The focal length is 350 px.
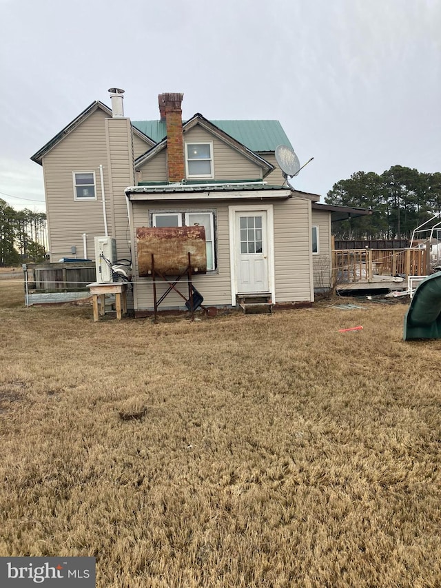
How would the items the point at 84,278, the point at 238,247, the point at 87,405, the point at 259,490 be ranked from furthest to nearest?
the point at 84,278 > the point at 238,247 > the point at 87,405 > the point at 259,490

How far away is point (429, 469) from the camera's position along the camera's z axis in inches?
91.6

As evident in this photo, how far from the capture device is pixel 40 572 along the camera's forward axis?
166cm

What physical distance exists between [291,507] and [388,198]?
56.8 metres

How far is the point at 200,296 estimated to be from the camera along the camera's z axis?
9375 millimetres

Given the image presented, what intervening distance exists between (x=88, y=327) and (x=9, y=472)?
603 centimetres

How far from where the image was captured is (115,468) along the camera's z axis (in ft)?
7.85

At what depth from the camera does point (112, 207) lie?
9641mm

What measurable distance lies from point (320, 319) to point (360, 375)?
3.86 meters

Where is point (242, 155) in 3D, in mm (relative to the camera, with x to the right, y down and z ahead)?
(834, -5158, 13031)

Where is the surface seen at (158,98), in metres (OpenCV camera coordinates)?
(-2.91, -9.20, 16.52)

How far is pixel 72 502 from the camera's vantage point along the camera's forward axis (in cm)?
206

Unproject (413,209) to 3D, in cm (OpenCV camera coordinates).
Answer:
(2738, -1205, 4975)

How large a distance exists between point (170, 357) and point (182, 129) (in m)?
9.81

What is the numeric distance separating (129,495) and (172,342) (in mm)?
4244

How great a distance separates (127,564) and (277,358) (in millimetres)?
3593

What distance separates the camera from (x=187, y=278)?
955 cm

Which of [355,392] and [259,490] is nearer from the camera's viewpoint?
[259,490]

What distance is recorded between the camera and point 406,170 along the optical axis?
163 ft

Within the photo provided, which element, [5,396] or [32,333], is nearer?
[5,396]

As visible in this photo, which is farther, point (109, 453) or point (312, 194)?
point (312, 194)

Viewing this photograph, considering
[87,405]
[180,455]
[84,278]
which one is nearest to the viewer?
[180,455]

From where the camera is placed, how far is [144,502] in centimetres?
205
